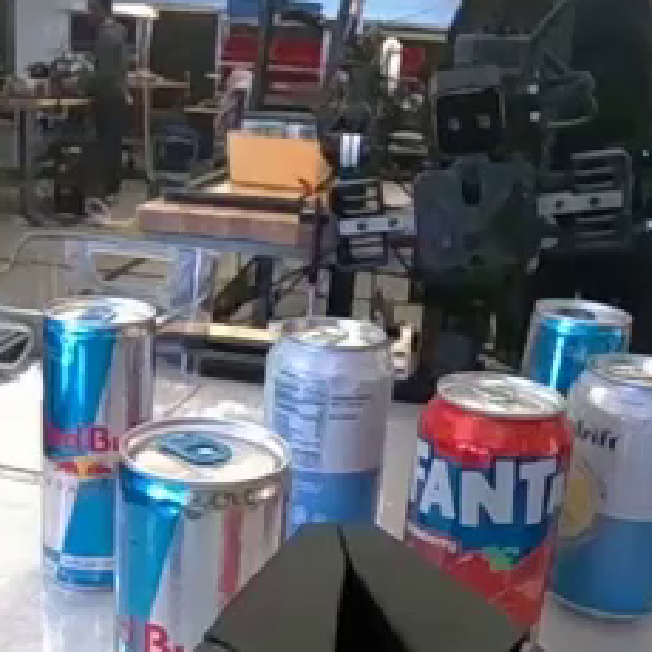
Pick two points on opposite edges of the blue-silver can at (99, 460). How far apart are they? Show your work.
Actual size ≈ 13.8 cm
Opposite edges: (99, 299), (99, 588)
Size in the image = 588 − 299 = 289 px
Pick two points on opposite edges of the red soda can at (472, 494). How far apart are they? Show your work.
Actual size ≈ 5.9 cm
Opposite edges: (413, 485), (556, 508)
Size in the image = √((556 − 413)² + (508 − 485)²) = 145 px
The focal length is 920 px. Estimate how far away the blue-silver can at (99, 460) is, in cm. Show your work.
Distance = focal length × actual size / size in the image = 920 × 13.8 / 289 = 43.9 cm
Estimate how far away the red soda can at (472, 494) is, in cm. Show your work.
Distance = focal length × actual size / size in the image = 920 × 5.9 / 145 = 37.4 cm
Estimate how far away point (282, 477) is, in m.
0.275
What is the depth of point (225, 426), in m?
0.301
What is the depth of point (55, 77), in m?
4.347
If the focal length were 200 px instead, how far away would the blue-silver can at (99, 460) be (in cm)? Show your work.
Distance = focal length × actual size / size in the image = 200 × 13.8 / 289 = 9.6 cm
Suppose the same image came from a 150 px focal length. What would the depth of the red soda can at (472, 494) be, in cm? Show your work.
Distance = focal length × actual size / size in the image = 150 × 5.9 / 145 = 6.1 cm
